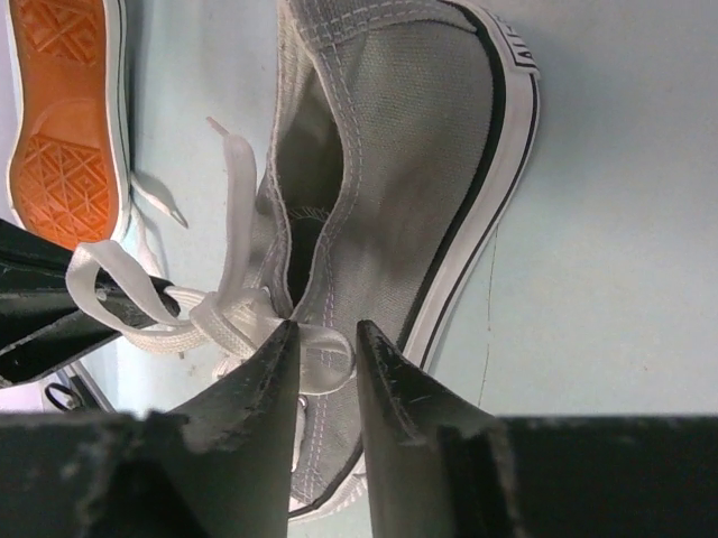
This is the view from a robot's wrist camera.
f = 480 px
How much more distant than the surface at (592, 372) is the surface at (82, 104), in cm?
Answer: 15.4 centimeters.
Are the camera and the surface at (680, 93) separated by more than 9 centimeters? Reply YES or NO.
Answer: YES.
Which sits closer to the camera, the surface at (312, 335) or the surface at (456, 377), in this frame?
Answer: The surface at (312, 335).
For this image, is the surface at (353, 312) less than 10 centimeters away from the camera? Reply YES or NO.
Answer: NO.
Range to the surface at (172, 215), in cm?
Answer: 32.5 centimeters.
